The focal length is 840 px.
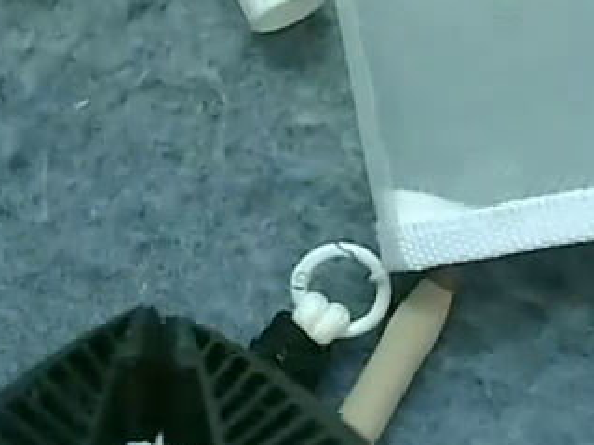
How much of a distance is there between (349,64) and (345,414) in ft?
0.267

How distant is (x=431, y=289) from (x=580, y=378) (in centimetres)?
3.7

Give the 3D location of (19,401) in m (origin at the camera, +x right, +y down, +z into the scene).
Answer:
(-0.034, 0.022, 0.103)

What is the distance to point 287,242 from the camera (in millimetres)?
204

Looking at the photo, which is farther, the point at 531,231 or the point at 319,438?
the point at 531,231

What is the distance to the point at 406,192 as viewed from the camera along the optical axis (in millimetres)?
198

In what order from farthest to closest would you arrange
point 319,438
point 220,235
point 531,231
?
point 220,235, point 531,231, point 319,438

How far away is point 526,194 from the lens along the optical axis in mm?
194

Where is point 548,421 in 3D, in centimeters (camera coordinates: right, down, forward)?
(5.5, 4.4, 19.4)

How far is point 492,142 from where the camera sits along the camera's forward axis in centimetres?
19.5

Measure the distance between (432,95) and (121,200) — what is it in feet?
0.265

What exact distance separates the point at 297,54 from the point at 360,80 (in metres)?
0.017

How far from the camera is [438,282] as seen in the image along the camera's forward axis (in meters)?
0.197

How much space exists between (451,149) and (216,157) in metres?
0.056

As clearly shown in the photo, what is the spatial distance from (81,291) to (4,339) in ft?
0.083

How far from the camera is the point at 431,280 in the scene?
197mm

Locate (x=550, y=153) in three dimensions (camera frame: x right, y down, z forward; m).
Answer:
(0.056, -0.016, 0.193)

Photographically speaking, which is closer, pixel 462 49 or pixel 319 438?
pixel 319 438

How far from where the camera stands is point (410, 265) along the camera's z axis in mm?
189

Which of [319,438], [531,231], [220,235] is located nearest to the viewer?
[319,438]

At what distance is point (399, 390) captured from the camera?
19.3cm

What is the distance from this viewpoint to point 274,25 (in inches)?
7.87

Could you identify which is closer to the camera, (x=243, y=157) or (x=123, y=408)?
(x=123, y=408)
